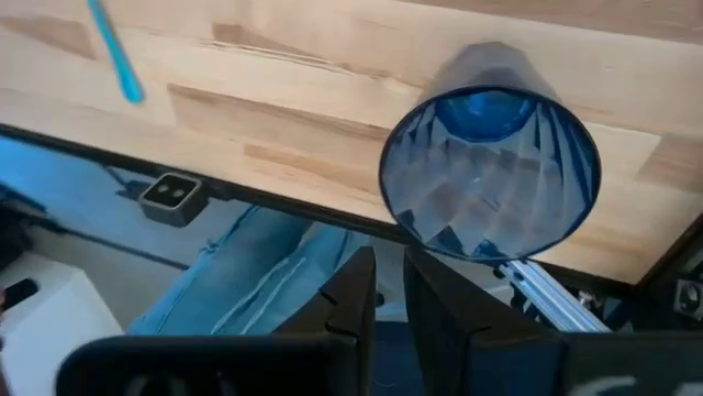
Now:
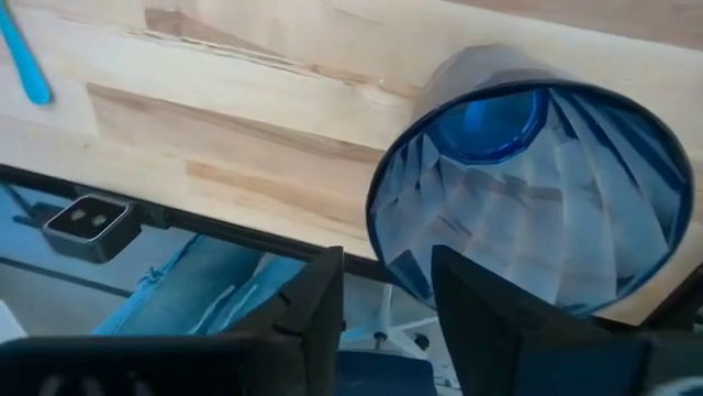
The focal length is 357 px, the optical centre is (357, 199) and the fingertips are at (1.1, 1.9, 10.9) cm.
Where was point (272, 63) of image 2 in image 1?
[311, 62]
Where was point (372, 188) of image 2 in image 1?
[382, 161]
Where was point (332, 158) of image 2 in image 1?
[361, 139]
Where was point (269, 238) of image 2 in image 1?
[310, 207]
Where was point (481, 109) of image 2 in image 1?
[482, 98]
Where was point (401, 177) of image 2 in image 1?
[409, 152]
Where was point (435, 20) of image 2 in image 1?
[443, 24]
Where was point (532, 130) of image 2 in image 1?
[525, 113]
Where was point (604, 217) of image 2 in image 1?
[563, 182]
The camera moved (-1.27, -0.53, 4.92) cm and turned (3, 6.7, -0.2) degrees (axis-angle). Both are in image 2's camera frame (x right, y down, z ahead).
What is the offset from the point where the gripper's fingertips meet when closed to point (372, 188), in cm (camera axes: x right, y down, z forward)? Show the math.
Match in image 1: (382, 161)
Lens distortion: small
With the camera's turn undone = (382, 161) rotated by (-3, -6.7, 0.2) degrees = (340, 180)
Disparity in x = 340 - 372 = -32 px
Pixels from centre = 340 - 357 = -17 px
Depth = (focal length × move right - pixels from centre × move ahead) / disparity = (357 × (-1.27) - (-17) × 4.92) / (-32) = (-453.39 - (-83.64)) / (-32) = -369.75 / (-32) = 11.6 cm
Right of the camera = (x - centre x) × depth / focal length = (372 - 357) × 11.6 / 357 = 0.5 cm
Down from the camera = (y - centre y) × depth / focal length = (188 - 199) × 11.6 / 357 = -0.4 cm
From the fingertips = (right, down, depth) - fingertips = (0.5, -0.4, 11.6) - (1.1, 1.9, 10.9) = (-0.6, -2.3, 0.7) cm
Is that point where the fingertips would close? no
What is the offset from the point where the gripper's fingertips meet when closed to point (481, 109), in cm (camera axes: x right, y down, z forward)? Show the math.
Match in image 1: (482, 98)
Lens distortion: small
With the camera's turn undone = (482, 98) rotated by (-3, -6.7, 0.2) degrees = (436, 121)
Disparity in x = 436 - 481 = -45 px
Pixels from centre = 436 - 357 = 79 px
Depth = (focal length × move right - pixels from centre × move ahead) / disparity = (357 × (-1.27) - 79 × 4.92) / (-45) = (-453.39 - 388.68) / (-45) = -842.07 / (-45) = 18.7 cm
Right of the camera = (x - centre x) × depth / focal length = (481 - 357) × 18.7 / 357 = 6.5 cm
Down from the camera = (y - centre y) × depth / focal length = (109 - 199) × 18.7 / 357 = -4.7 cm
From the fingertips = (right, down, depth) - fingertips = (6.5, -4.7, 18.7) - (1.1, 1.9, 10.9) = (5.4, -6.6, 7.8) cm
Is that point where the fingertips would close? no
